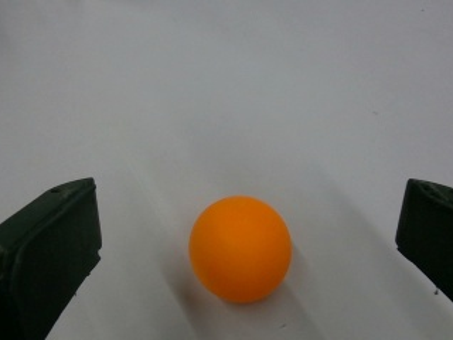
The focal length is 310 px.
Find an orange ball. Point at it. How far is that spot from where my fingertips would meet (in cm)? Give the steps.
Where the fingertips would meet: pixel (246, 187), depth ≈ 11.2 cm
Orange ball: pixel (239, 242), depth ≈ 10.4 cm
Forward = object depth - fingertip depth = 10.4 - 11.2 = -0.8 cm
Right of the fingertips ≈ -0.3 cm
Down from the fingertips ≈ 1.8 cm
Straight-line distance = √(forward² + right² + down²) = √((-0.8)² + (-0.3)² + 1.8²) = 2.0 cm
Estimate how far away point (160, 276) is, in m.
0.130
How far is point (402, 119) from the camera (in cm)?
18.8
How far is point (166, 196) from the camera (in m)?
0.149
